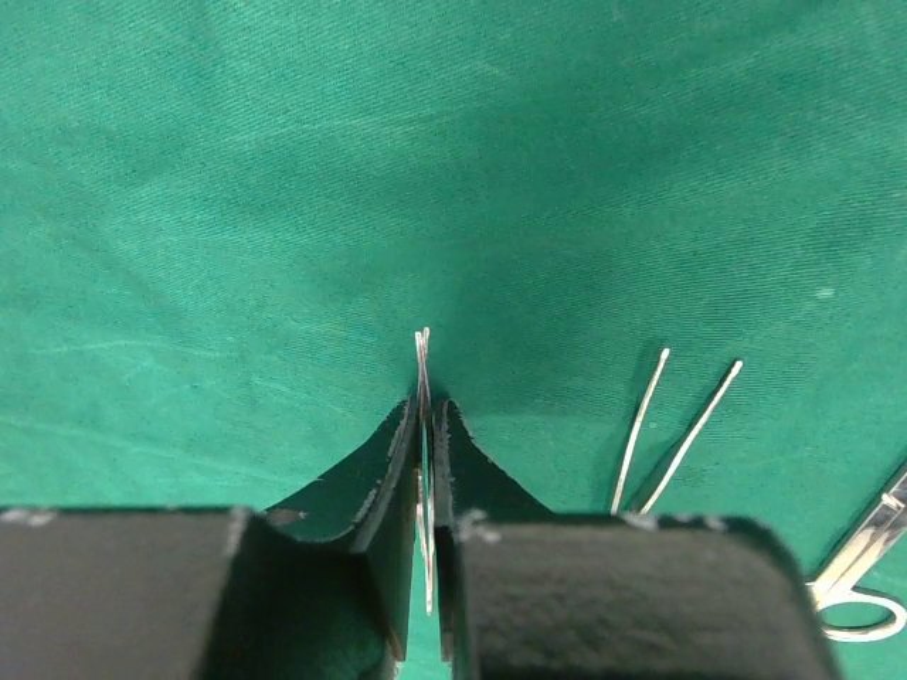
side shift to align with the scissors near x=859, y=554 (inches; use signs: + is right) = +4.8
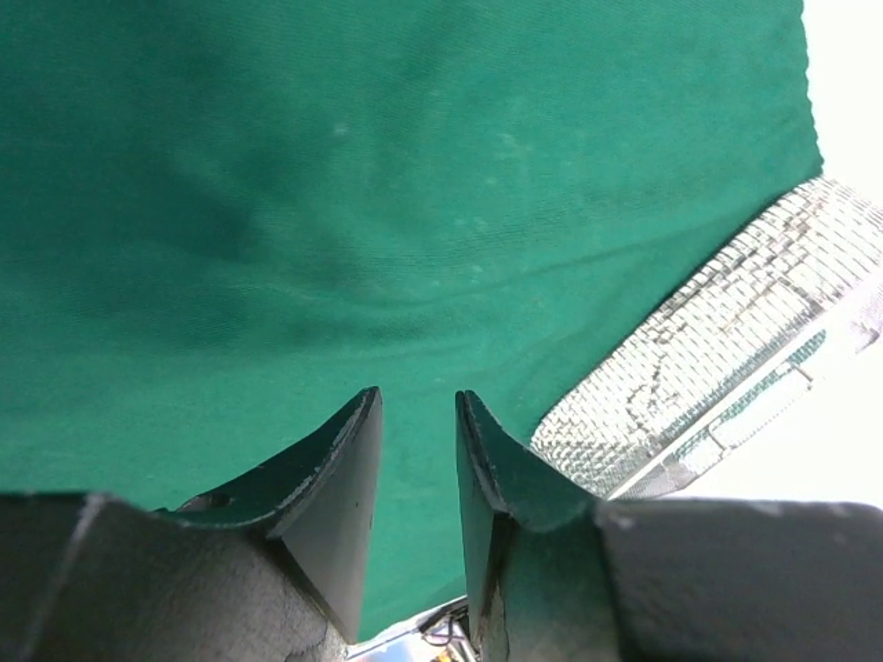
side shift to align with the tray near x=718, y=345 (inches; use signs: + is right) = +6.4
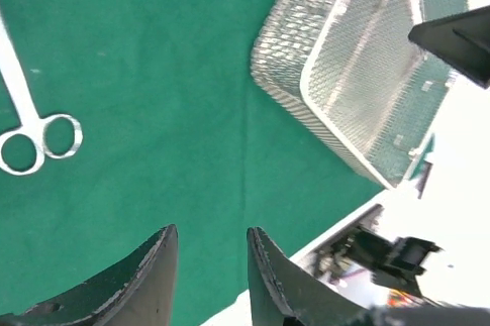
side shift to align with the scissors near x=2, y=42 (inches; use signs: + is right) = -4.8
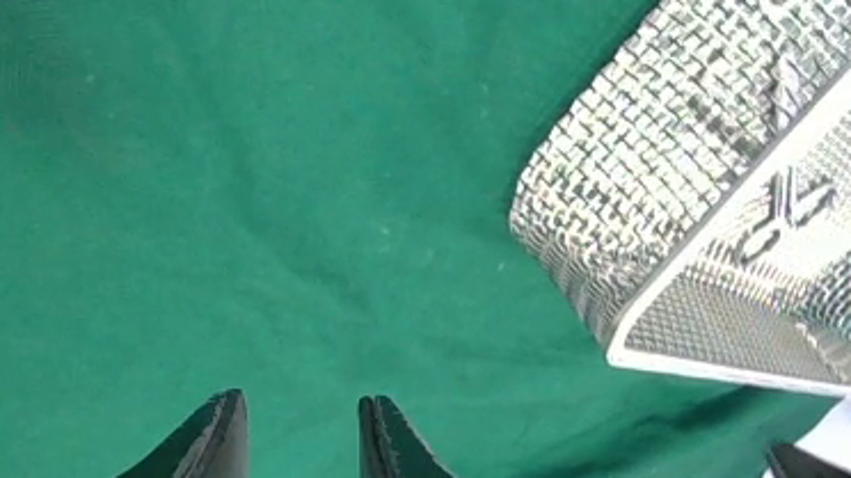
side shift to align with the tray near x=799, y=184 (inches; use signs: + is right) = +9.0
